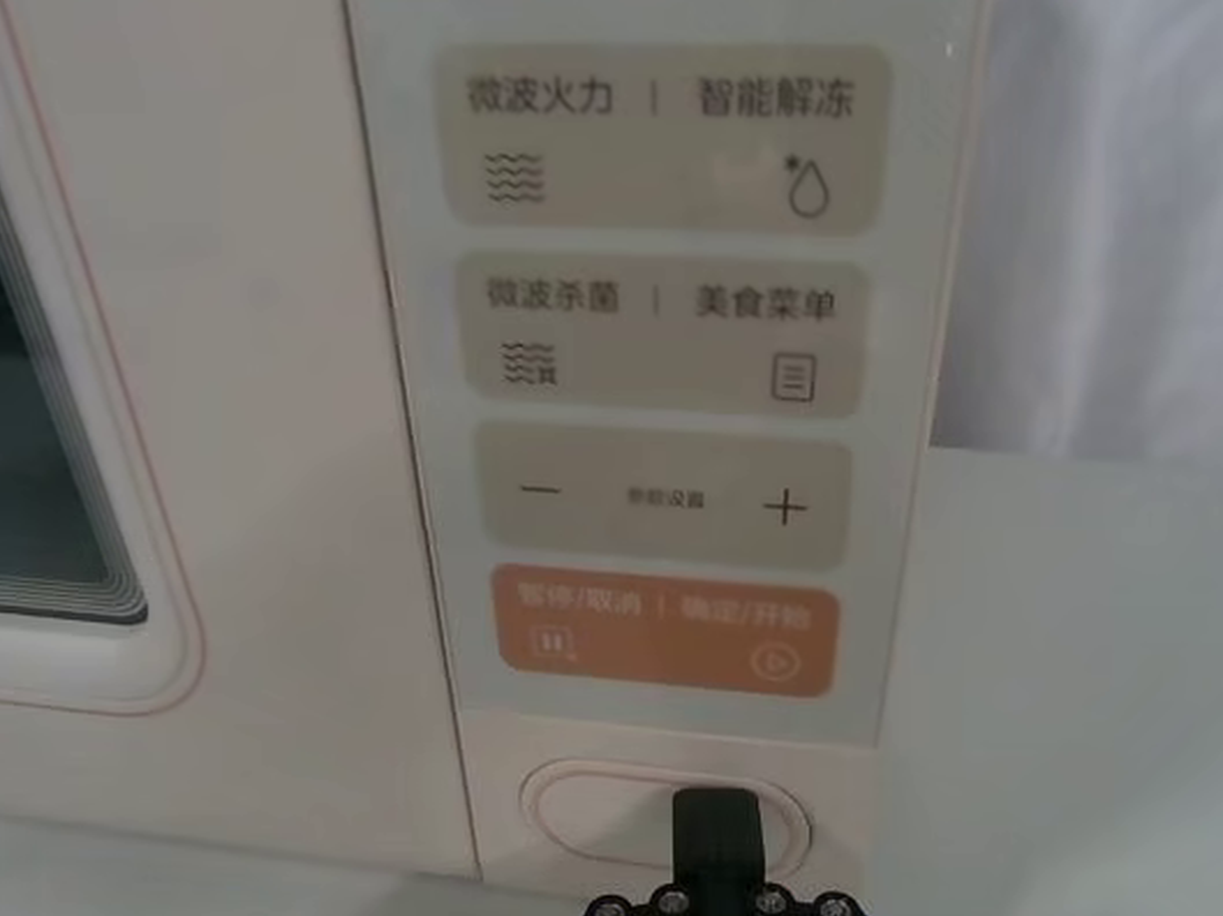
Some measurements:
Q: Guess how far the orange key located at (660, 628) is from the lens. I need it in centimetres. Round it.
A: About 16 cm.
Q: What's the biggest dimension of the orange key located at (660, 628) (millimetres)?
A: About 58 mm.
